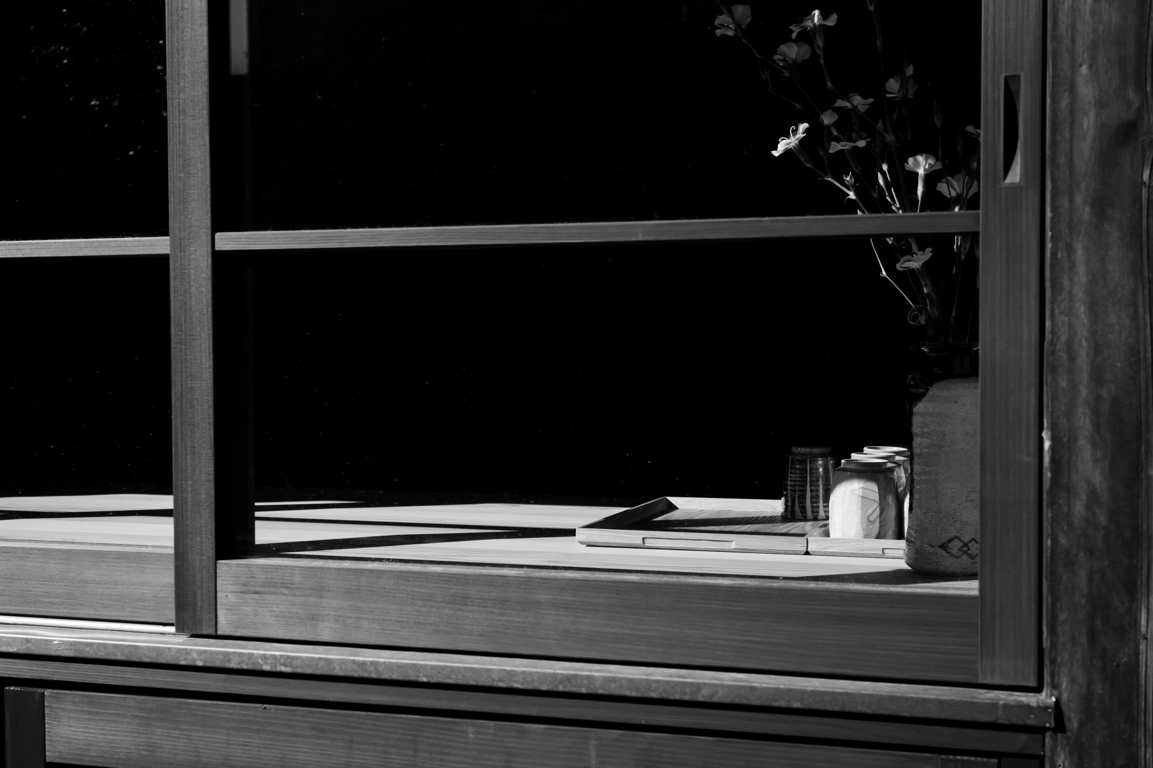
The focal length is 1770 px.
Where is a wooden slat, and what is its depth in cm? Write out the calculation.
Location: (613, 234)
Edges: (216, 240), (977, 222)
Size in pixels = sqrt((977 - 216)^2 + (240 - 222)^2) = 761 px
Physical size ≈ 64.3 cm
Distance from the camera = focal length * physical size / size in pixels = 1770 * 64.3 / 761 = 149.6 cm
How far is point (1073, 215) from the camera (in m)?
1.405
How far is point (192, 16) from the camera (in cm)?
156.6
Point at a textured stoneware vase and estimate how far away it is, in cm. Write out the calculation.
Location: (947, 480)
Edges: (940, 575), (951, 379)
Size in pixels = sqrt((951 - 940)^2 + (575 - 379)^2) = 196 px
Physical size ≈ 17.1 cm
Distance from the camera = focal length * physical size / size in pixels = 1770 * 17.1 / 196 = 154.4 cm
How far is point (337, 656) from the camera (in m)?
1.531
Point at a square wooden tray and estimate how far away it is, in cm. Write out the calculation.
Location: (727, 529)
Edges: (576, 529), (904, 542)
Size in pixels = sqrt((904 - 576)^2 + (542 - 529)^2) = 328 px
Physical size ≈ 33.6 cm
Distance from the camera = focal length * physical size / size in pixels = 1770 * 33.6 / 328 = 181.3 cm
